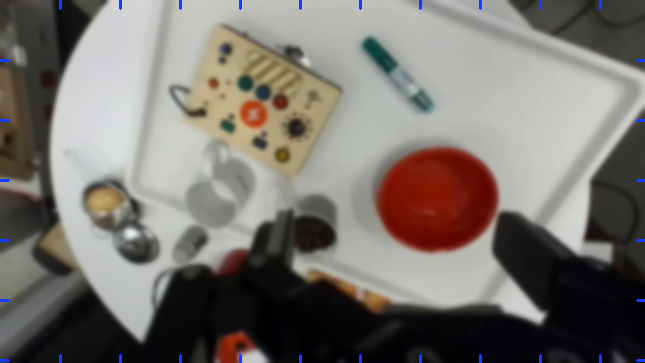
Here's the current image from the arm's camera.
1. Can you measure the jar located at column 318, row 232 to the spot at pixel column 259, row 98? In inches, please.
8.3 inches.
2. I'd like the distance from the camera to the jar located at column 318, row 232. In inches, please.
21.1 inches.
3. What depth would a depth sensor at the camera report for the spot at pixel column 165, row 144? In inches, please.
23.9 inches.
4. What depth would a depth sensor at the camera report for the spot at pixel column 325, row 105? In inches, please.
20.3 inches.
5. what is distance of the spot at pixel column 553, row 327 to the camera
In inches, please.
3.2 inches.
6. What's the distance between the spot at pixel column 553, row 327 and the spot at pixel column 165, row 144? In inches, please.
24.3 inches.
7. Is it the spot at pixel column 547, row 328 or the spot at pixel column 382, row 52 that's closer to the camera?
The spot at pixel column 547, row 328.
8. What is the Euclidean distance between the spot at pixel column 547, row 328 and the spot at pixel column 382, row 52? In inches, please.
18.3 inches.
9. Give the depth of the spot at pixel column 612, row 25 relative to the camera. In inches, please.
46.5 inches.
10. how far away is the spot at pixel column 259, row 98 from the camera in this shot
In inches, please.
20.7 inches.
